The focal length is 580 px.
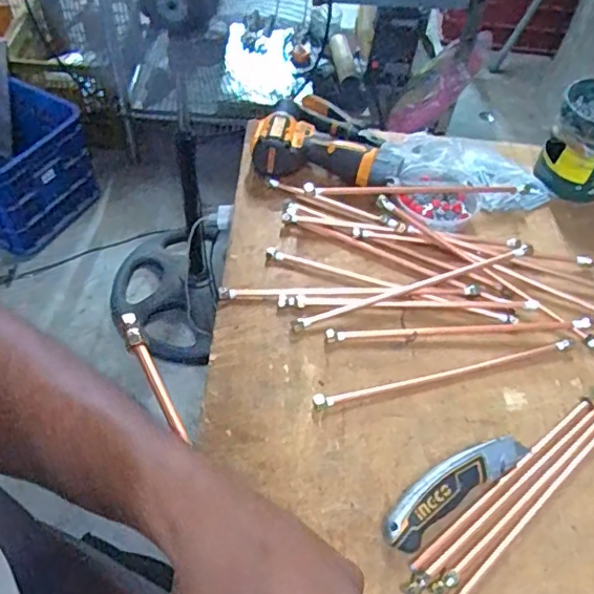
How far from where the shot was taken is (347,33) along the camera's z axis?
2.107 metres

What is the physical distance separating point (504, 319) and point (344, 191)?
9.85 inches

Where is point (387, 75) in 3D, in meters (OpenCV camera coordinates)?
(0.293, -0.717, 1.883)

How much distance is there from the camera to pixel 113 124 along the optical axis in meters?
1.880

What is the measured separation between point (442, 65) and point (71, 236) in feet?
4.042

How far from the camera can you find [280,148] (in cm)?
78.0

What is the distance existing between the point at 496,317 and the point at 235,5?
62.94 inches

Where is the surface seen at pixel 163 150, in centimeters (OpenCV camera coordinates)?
(-43.9, -48.0, 191.4)

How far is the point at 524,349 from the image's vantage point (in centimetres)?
66.1

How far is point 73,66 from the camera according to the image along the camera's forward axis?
5.790 feet

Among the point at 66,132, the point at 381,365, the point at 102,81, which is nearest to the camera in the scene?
the point at 381,365

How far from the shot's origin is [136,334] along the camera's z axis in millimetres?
406

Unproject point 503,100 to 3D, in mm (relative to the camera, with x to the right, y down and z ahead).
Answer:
(791, -755, 2237)

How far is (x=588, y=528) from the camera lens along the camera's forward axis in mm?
549

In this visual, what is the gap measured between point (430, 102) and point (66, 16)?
1.332 m

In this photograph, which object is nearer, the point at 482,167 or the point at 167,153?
the point at 482,167

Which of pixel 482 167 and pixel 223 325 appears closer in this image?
pixel 223 325

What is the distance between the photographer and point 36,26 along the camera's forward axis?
79.82 inches

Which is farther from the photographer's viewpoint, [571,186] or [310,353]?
[571,186]

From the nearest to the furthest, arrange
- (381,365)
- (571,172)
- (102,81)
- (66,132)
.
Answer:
1. (381,365)
2. (571,172)
3. (66,132)
4. (102,81)

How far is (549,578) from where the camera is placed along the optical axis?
52.0cm

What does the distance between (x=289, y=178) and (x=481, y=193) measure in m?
0.261

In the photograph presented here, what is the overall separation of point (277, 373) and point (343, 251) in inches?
7.72
